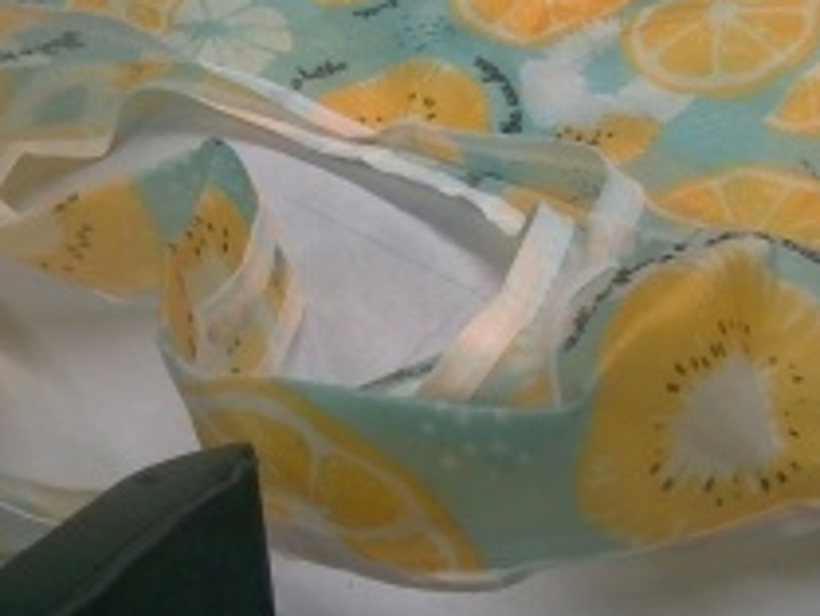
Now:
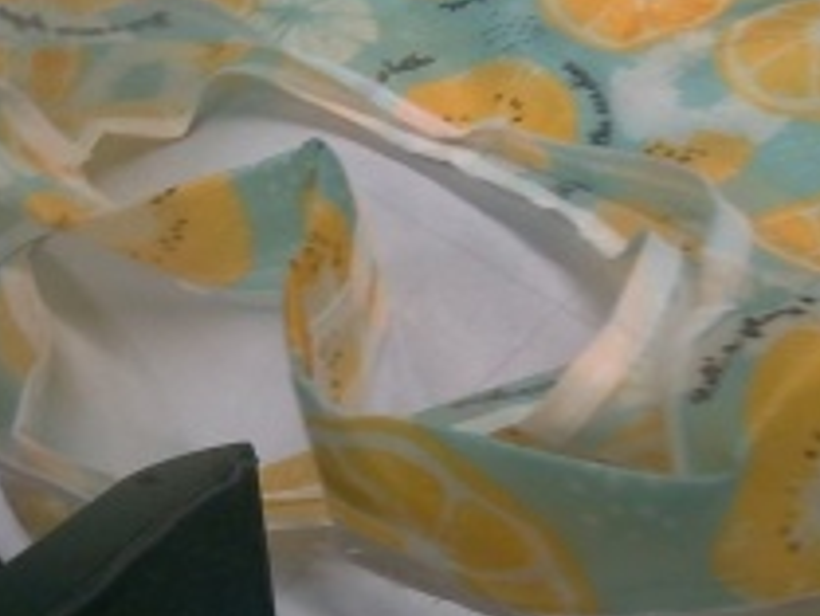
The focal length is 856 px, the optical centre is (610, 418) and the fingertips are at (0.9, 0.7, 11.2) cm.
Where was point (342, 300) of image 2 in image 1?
[233, 285]
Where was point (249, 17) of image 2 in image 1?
[165, 35]
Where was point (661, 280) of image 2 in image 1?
[552, 248]
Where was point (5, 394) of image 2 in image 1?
out of view
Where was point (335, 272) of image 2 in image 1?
[223, 257]
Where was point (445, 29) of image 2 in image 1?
[359, 35]
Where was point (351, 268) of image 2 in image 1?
[243, 255]
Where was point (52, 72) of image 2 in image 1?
out of view
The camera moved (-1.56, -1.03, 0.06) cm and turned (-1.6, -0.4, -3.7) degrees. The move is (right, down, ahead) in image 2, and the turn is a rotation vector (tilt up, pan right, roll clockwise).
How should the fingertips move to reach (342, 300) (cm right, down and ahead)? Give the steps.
Match in image 1: (233, 285)
Lens distortion: small
Without the rotation = (233, 285) rotated by (1.6, 0.4, 3.7) degrees = (248, 237)
Parallax in x = 248 - 342 = -94 px
Pixels from centre = 248 - 610 = -362 px
Depth = (focal length * move right - pixels from centre * move ahead) / parallax = (856 * (-1.56) - (-362) * 0.06) / (-94) = (-1335.36 - (-21.72)) / (-94) = -1313.64 / (-94) = 14.0 cm
Right of the camera = (x - centre x) * depth / focal length = (342 - 610) * 14.0 / 856 = -4.4 cm
Down from the camera = (y - centre y) * depth / focal length = (300 - 418) * 14.0 / 856 = -1.9 cm
Offset = (right, down, depth) - fingertips = (-4.4, -1.9, 14.0) - (0.9, 0.7, 11.2) = (-5.3, -2.6, 2.8) cm
Between the fingers? no
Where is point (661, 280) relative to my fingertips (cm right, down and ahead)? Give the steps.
Match in image 1: (552, 248)
Lens distortion: small
Without the rotation = (552, 248) rotated by (1.6, 0.4, 3.7) degrees = (570, 220)
Parallax in x = 570 - 661 = -91 px
Pixels from centre = 570 - 610 = -40 px
Depth = (focal length * move right - pixels from centre * move ahead) / parallax = (856 * (-1.56) - (-40) * 0.06) / (-91) = (-1335.36 - (-2.4)) / (-91) = -1332.96 / (-91) = 14.6 cm
Right of the camera = (x - centre x) * depth / focal length = (661 - 610) * 14.6 / 856 = 0.9 cm
Down from the camera = (y - centre y) * depth / focal length = (280 - 418) * 14.6 / 856 = -2.4 cm
Offset = (right, down, depth) - fingertips = (0.9, -2.4, 14.6) - (0.9, 0.7, 11.2) = (0.0, -3.1, 3.4) cm
Between the fingers? no
